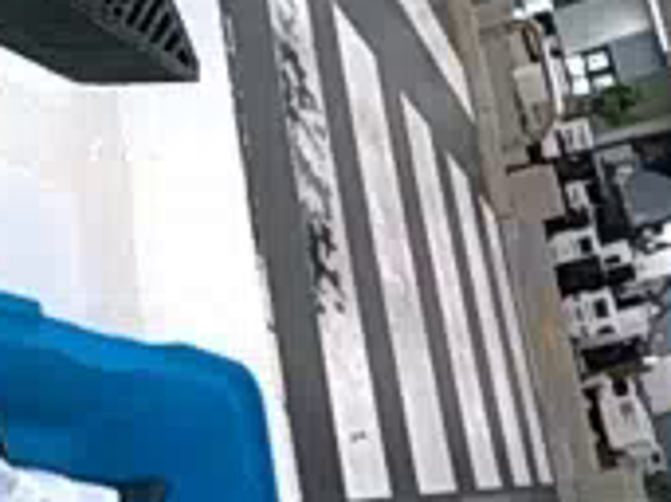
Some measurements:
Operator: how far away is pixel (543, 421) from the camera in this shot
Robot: approx. 6.58 meters
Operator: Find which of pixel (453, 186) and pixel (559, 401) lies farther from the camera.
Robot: pixel (559, 401)
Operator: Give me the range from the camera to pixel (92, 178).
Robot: approx. 0.53 meters
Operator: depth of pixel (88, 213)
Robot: approx. 0.52 meters
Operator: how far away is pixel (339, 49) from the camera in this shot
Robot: approx. 3.92 meters
